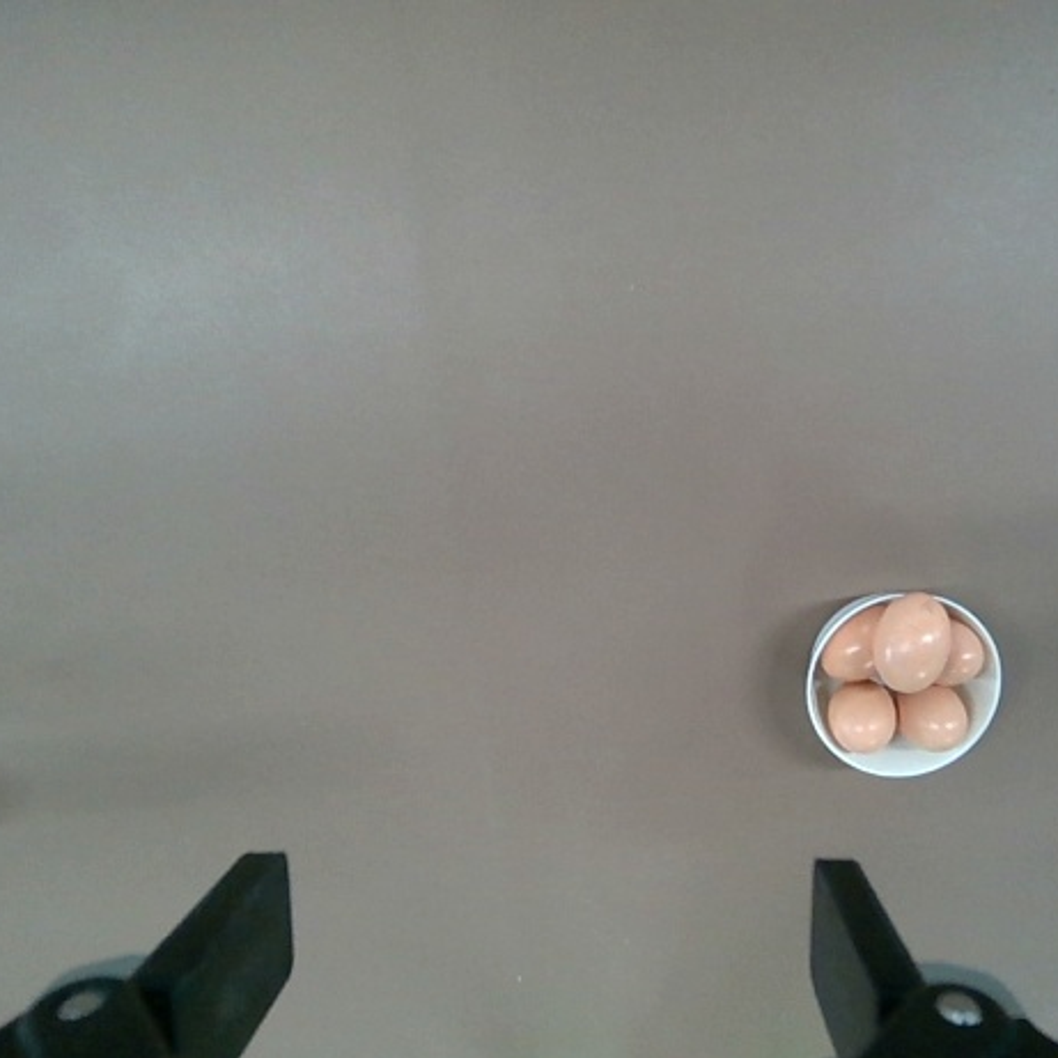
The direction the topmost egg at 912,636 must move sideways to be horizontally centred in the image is left.
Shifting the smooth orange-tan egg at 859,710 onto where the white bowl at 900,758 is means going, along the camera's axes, 0.033m to the right, 0.035m down and 0.021m forward.
